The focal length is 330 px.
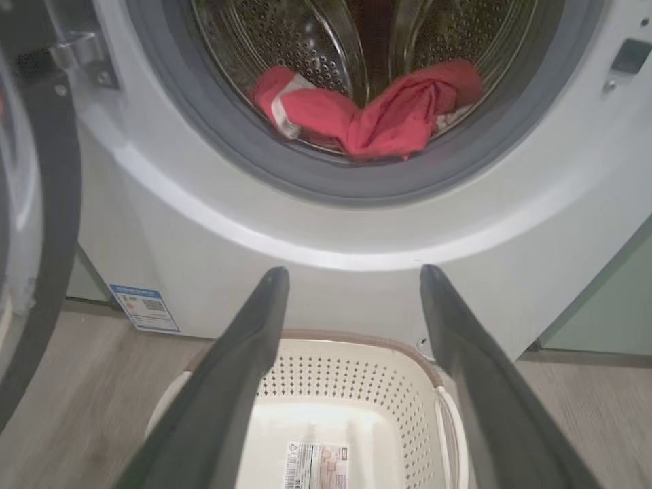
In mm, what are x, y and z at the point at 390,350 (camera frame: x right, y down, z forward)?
(85, 138, 423)

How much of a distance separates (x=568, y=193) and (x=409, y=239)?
16.4cm

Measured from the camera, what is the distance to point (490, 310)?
0.422 m

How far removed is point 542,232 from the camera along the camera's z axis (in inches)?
12.67

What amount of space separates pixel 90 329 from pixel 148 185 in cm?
41.2

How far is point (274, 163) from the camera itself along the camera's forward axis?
1.121 feet

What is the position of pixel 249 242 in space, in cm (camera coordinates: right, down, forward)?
(-8.6, -0.3, 39.7)

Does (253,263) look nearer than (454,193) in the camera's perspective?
No

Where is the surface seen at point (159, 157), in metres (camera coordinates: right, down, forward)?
(-0.163, -0.086, 0.352)

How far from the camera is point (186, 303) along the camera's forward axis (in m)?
0.498

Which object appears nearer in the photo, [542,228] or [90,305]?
[542,228]

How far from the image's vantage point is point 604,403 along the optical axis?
51.7 centimetres

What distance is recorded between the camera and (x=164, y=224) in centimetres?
38.9

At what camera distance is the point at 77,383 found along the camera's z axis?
54.7cm

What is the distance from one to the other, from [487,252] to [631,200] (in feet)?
0.465

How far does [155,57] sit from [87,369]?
51.3 cm

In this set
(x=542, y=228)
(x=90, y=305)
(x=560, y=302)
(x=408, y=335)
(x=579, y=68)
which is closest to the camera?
(x=579, y=68)

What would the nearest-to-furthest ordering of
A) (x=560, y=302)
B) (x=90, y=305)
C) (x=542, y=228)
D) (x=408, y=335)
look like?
(x=542, y=228), (x=560, y=302), (x=408, y=335), (x=90, y=305)

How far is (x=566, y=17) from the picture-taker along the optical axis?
0.218 meters

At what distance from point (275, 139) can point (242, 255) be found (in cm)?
13.7

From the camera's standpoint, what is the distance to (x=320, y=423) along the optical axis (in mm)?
494

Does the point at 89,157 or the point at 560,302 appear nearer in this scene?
the point at 89,157

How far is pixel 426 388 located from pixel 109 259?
17.22 inches
